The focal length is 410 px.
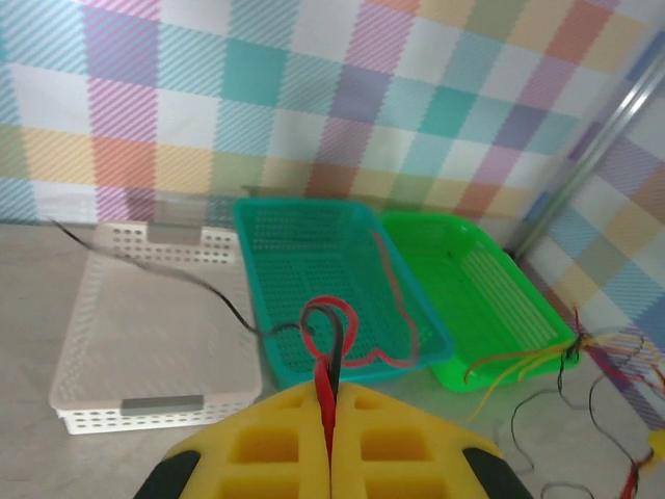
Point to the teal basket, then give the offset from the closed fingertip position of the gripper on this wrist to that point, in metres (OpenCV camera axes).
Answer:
(260, 312), offset (-0.084, 0.042, 0.422)

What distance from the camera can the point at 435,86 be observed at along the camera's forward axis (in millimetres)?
686

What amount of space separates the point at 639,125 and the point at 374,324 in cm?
66.8

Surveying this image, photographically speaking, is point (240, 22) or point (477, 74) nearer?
point (240, 22)

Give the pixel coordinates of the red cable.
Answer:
[325,397]

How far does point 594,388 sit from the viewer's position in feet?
2.421

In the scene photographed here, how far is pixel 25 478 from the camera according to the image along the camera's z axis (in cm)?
40.5

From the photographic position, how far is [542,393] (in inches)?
27.22

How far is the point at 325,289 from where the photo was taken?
72.3 cm

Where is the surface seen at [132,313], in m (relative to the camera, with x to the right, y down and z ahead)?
(-0.276, 0.089, 0.577)

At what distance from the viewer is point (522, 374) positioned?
601 millimetres

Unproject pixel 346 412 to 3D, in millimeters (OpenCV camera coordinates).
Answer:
(4, 30, 76)

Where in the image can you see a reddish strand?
[393,286]

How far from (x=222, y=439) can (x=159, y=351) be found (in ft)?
1.744

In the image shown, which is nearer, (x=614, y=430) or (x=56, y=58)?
(x=56, y=58)

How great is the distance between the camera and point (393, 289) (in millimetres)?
673

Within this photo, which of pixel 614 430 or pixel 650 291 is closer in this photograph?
pixel 614 430

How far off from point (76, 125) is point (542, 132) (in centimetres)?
83.3

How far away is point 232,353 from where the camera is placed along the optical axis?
1.884ft

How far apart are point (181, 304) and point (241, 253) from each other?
4.93 inches
